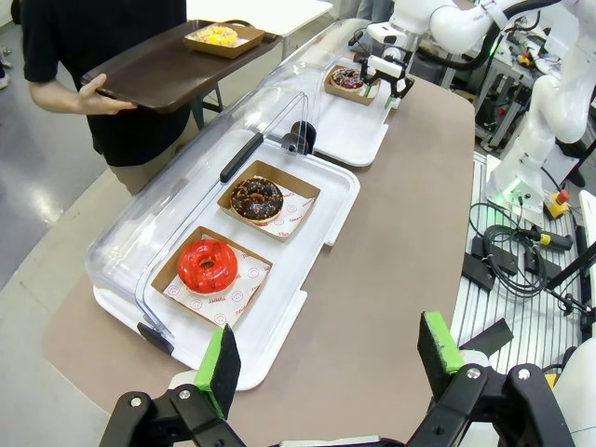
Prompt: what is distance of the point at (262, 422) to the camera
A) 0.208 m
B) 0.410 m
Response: B

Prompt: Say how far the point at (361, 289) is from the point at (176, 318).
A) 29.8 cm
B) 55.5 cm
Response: A

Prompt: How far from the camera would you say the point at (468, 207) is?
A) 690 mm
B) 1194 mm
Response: A

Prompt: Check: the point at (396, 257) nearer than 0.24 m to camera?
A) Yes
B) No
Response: B

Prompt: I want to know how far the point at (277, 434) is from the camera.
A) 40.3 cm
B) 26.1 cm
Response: A

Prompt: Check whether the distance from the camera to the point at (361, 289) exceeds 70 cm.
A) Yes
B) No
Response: B

